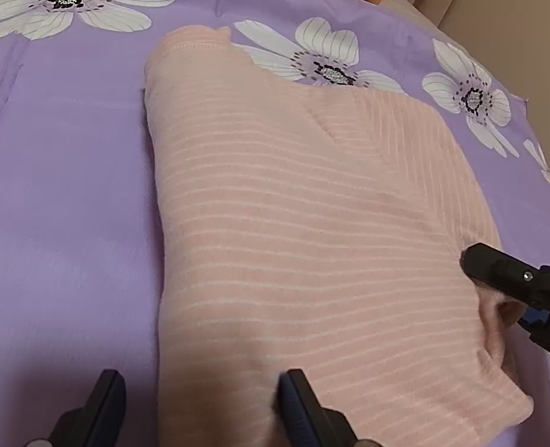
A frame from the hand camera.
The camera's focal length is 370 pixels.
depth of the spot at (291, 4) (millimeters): 394
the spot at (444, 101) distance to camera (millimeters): 494
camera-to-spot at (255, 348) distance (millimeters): 107
